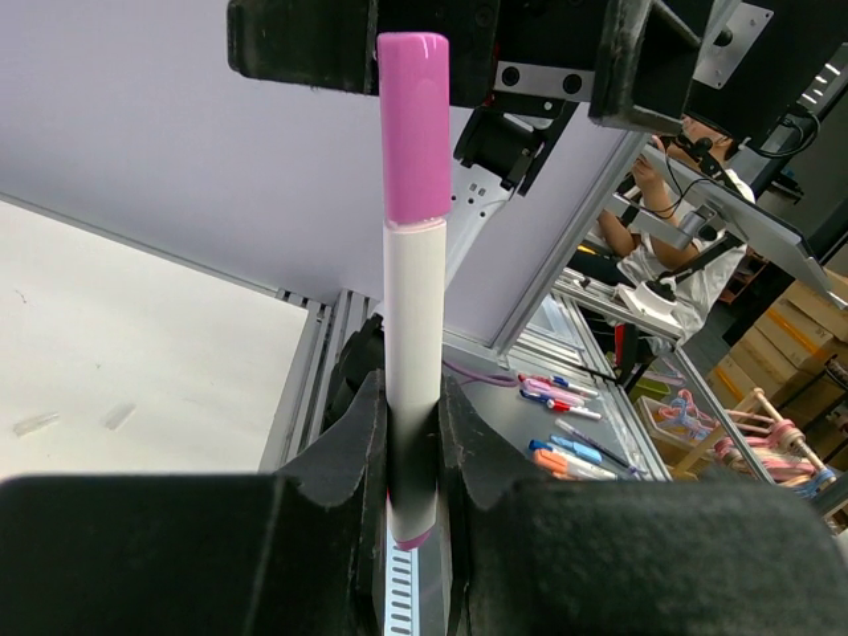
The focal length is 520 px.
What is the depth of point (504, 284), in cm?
87.1
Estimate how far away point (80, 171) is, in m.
0.751
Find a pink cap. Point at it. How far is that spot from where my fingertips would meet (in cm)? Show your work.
Where the fingertips would meet: pixel (419, 390), depth ≈ 14.9 cm
Pink cap: pixel (414, 60), depth ≈ 8.1 cm
Forward = object depth − fingertip depth = 8.1 − 14.9 = -6.8 cm
Right of the fingertips ≈ 0.0 cm
Down from the fingertips ≈ -6.1 cm
Straight-line distance = √(forward² + right² + down²) = √((-6.8)² + 0.0² + (-6.1)²) = 9.1 cm
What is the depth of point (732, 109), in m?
0.790
